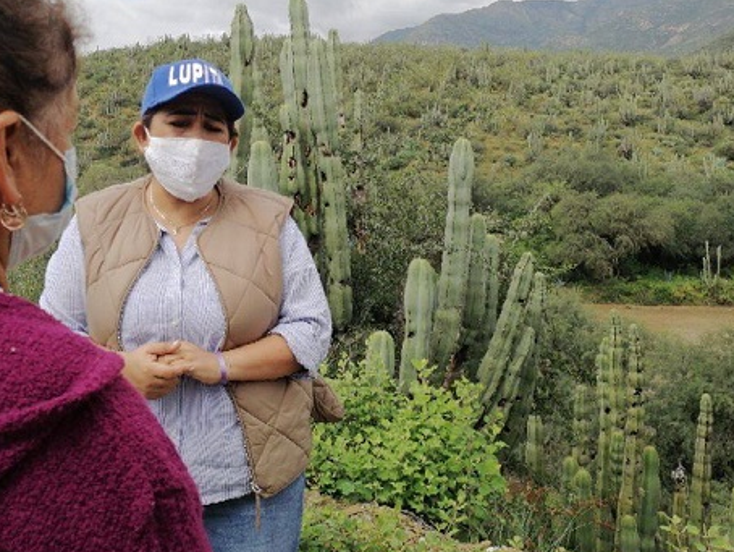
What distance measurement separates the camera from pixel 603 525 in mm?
7513

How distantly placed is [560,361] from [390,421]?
35.3 feet

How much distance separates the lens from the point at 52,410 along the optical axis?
67 cm

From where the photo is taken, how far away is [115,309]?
1.96 m

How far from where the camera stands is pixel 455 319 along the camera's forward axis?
8.10 metres

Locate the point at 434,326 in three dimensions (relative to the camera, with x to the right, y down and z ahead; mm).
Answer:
(650, 488, 8000)

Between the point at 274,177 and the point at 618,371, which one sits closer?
the point at 274,177

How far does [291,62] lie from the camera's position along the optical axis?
8297 millimetres

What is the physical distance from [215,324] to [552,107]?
36541 mm

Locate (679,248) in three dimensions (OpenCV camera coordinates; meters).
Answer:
(9.71, -0.91, 25.93)

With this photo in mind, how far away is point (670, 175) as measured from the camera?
28577 mm

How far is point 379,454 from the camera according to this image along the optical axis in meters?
4.60

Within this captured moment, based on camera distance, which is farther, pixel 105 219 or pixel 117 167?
pixel 117 167

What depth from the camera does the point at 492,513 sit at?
5332 mm

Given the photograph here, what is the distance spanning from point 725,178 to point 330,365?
77.9ft

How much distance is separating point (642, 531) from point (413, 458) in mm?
3805

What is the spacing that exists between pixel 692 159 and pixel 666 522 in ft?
85.1

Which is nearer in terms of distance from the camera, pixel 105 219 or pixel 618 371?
pixel 105 219

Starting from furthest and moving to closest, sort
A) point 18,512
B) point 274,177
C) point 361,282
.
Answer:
point 361,282 → point 274,177 → point 18,512

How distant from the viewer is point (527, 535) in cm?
551

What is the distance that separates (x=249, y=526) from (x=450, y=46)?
48762mm

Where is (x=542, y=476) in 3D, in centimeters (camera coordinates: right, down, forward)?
(179, 206, 858)

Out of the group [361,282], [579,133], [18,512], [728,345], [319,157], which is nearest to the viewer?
[18,512]
